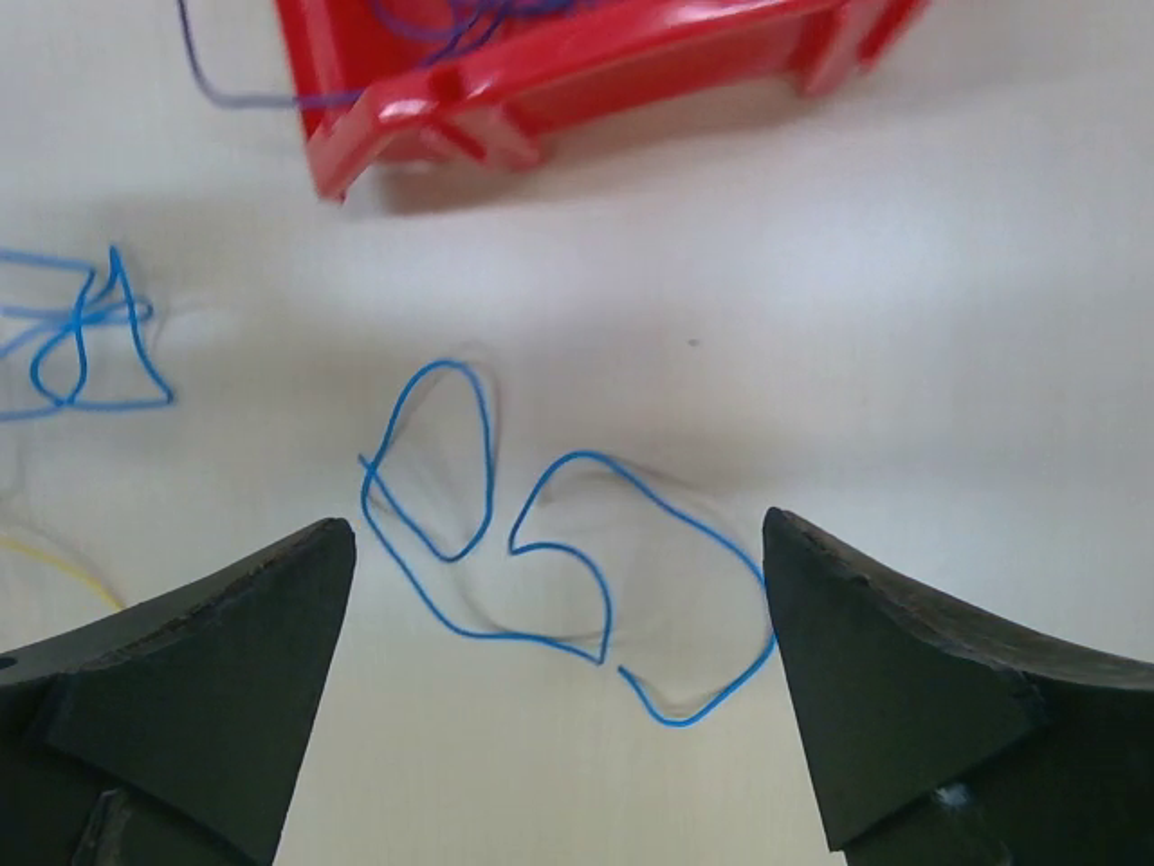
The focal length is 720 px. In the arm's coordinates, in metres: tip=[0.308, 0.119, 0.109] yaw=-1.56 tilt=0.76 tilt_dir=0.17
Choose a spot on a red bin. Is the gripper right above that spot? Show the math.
Red bin: pixel (547, 76)
Going straight down, the gripper lands at: (605, 465)
Offset right in the picture: about -0.001 m
Offset up in the picture: about 0.091 m
Picture right, in the arm's axes = (cos(yaw), sin(yaw)) = (cos(-1.56), sin(-1.56)) = (0.011, -1.000)
Picture up, in the arm's axes = (-sin(yaw), cos(yaw)) = (1.000, 0.011)
Move = offset right * picture right + offset up * picture up = -0.001 * (0.011, -1.000) + 0.091 * (1.000, 0.011) = (0.091, 0.002) m
New position = tip + move = (0.308, 0.119) + (0.091, 0.002) = (0.399, 0.121) m
Length of the move = sqrt(0.091^2 + 0.002^2) = 0.091 m
Lined up (within 0.02 m)? 0.091 >= 0.02, so no
